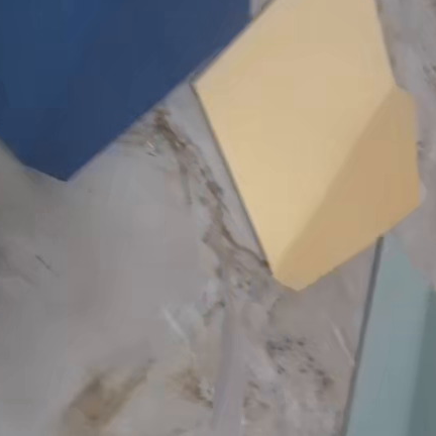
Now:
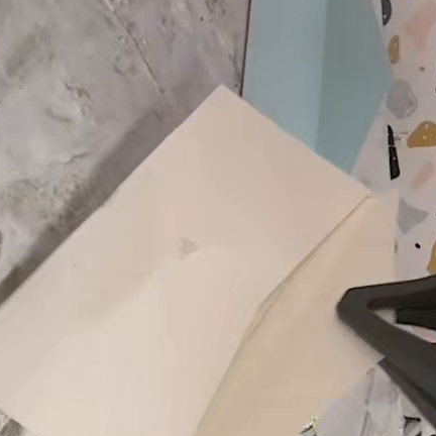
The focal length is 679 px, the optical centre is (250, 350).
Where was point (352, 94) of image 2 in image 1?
out of view
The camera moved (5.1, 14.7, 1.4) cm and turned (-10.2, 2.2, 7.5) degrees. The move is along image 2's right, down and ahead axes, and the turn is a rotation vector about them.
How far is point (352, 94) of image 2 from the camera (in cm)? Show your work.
Same point in image 1: out of view, so can't triangulate
Depth ≈ 56.3 cm
